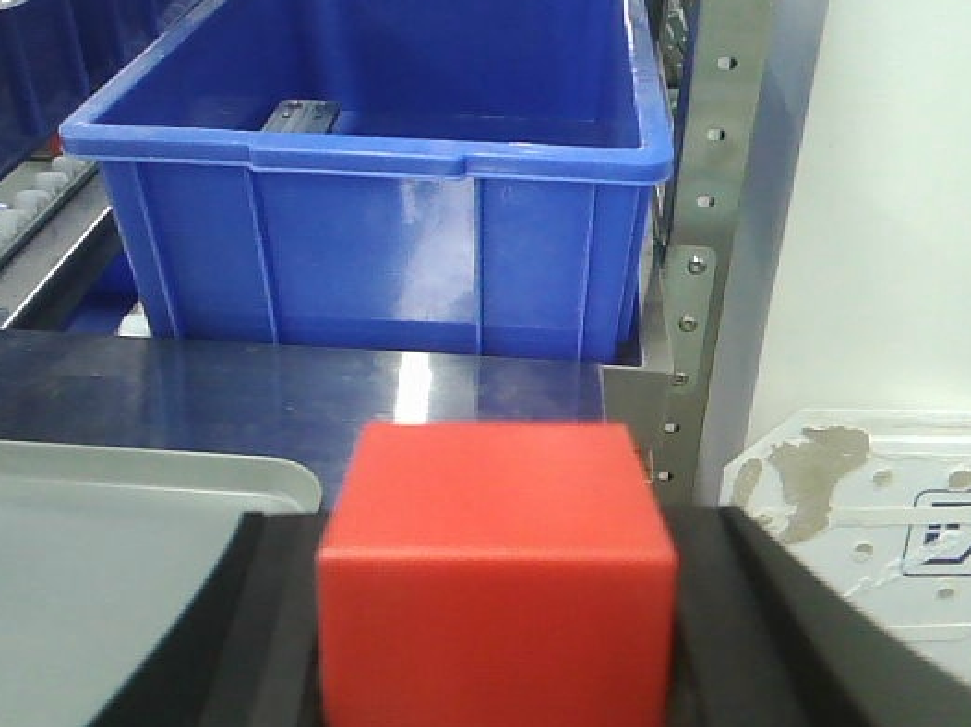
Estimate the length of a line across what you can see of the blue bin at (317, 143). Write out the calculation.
True size ≈ 34.2 cm
Edges: (63, 133), (670, 159)
Apparent size = √((670 - 63)² + (159 - 133)²) = 608 px
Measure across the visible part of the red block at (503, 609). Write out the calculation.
True size ≈ 3.1 cm
Edges: (320, 609), (671, 609)
Apparent size = 671 - 320 = 351 px
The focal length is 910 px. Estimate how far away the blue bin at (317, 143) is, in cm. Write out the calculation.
Distance from the camera = focal length · true size / apparent size = 910 · 34.2 / 608 = 51.2 cm
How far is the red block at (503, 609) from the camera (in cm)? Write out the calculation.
Distance from the camera = focal length · true size / apparent size = 910 · 3.1 / 351 = 8.0 cm
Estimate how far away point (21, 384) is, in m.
0.533
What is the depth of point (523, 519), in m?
0.084
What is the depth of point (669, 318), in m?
0.689
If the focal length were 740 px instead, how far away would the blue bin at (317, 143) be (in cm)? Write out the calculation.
Distance from the camera = focal length · true size / apparent size = 740 · 34.2 / 608 = 41.6 cm
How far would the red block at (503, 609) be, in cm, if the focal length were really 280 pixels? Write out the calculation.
Distance from the camera = focal length · true size / apparent size = 280 · 3.1 / 351 = 2.5 cm
